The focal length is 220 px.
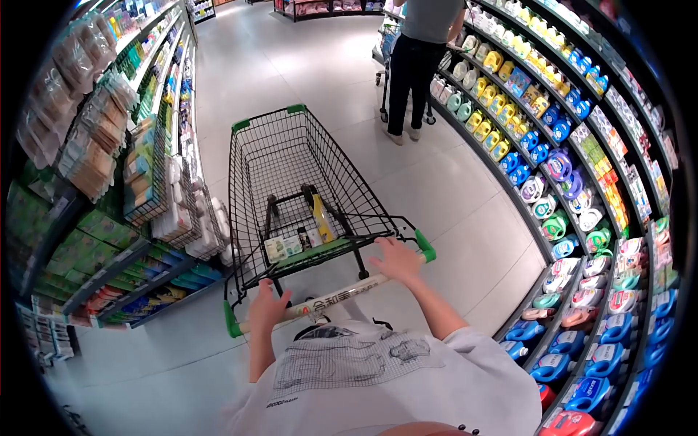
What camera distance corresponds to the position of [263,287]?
1.492 ft

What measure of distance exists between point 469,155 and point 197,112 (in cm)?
307.9

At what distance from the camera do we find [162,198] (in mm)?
486

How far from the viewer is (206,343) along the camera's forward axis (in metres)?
1.200

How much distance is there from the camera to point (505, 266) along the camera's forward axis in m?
1.520

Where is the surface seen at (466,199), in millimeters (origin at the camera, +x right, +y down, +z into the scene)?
(1028, -171, 1743)

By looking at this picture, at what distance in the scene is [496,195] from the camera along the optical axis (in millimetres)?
1828

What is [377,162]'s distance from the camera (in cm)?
174.3

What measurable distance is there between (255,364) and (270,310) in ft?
0.393

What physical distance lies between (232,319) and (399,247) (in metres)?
0.419

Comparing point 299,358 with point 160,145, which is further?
point 160,145

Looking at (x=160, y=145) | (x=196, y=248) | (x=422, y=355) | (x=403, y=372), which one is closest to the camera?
(x=403, y=372)

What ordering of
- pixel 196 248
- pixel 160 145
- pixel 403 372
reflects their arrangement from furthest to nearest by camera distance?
pixel 196 248, pixel 160 145, pixel 403 372

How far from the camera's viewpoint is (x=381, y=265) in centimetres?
49.7

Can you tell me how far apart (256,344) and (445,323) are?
1.208 ft

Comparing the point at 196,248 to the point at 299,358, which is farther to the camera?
the point at 196,248

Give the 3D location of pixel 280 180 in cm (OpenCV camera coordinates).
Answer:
(-34.8, -20.3, 111.1)

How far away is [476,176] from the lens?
6.137ft

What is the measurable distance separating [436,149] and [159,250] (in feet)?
7.220

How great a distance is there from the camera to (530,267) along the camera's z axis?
5.123ft

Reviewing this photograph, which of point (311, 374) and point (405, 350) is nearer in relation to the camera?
point (311, 374)

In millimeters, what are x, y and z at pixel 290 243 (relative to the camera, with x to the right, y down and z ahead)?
(-254, 107, 963)

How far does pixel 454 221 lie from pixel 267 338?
164.0 cm
